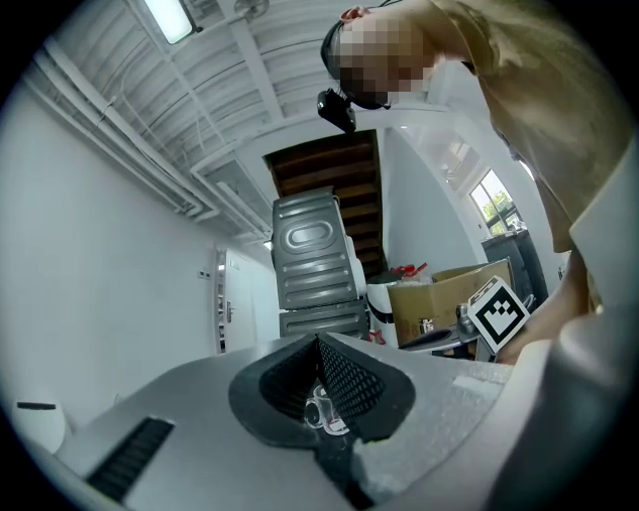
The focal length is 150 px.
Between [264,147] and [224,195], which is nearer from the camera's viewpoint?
[264,147]

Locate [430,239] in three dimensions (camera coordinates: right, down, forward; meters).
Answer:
(1.013, -0.149, 1.207)

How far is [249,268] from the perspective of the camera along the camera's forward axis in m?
2.77

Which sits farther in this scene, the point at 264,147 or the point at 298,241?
the point at 264,147

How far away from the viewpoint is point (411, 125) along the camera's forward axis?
128.0 cm

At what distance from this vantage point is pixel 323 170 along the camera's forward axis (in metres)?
1.67

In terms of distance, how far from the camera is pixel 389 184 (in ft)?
5.77

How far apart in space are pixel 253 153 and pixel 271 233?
1517 mm

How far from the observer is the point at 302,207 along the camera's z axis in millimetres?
1059

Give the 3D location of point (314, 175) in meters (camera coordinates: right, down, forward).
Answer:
(-0.060, -0.938, 1.669)

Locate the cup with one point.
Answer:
[321, 409]

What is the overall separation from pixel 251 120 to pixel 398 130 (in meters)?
1.46

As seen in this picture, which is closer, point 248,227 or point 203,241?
point 203,241

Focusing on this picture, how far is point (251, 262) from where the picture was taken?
2.96 m

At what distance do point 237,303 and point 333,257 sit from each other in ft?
6.77

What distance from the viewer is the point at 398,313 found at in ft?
2.91

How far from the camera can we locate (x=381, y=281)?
55.03 inches

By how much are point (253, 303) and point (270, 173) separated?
2.27 m
